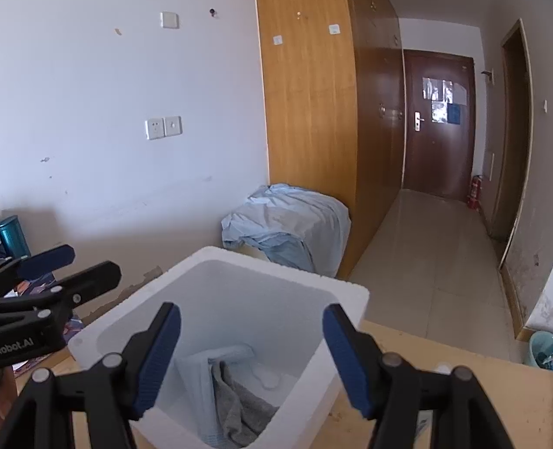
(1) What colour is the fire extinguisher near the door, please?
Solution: Red
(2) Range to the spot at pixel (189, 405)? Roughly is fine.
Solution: about 238 mm
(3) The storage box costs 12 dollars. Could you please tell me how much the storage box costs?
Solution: The storage box costs 12 dollars.
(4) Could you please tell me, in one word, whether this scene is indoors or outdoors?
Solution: Indoors
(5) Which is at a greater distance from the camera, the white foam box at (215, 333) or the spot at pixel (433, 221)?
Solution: the spot at pixel (433, 221)
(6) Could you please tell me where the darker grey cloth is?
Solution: Inside the white box
